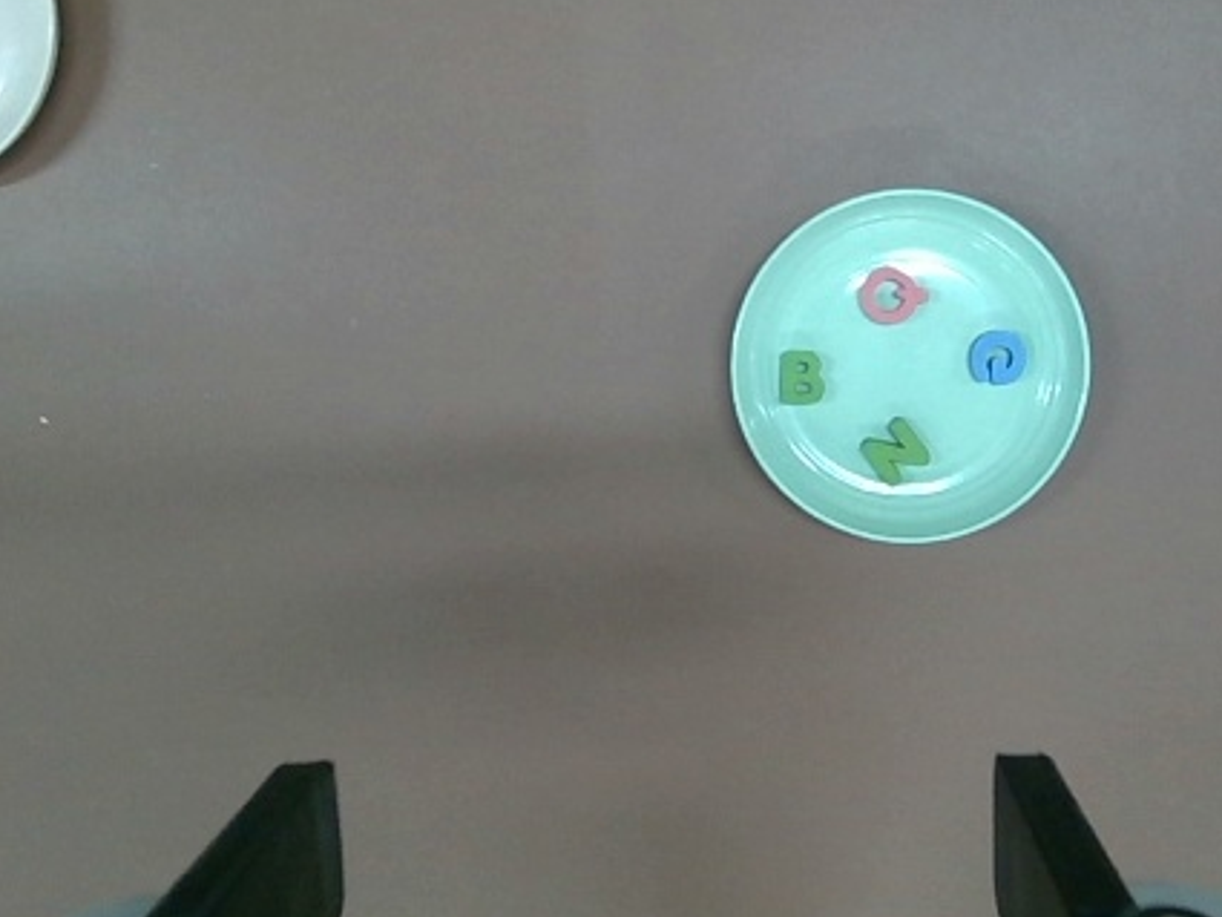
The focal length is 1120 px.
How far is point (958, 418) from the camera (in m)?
0.64
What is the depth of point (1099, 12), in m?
0.61
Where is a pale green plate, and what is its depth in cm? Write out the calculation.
Location: (910, 332)
Edge pixels: (731, 366), (1088, 366)
Apparent span = 1088 - 731 = 357 px
True span ~ 19.7 cm
Distance = focal length * true span / apparent span = 1120 * 19.7 / 357 = 61.8 cm
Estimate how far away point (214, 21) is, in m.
0.66
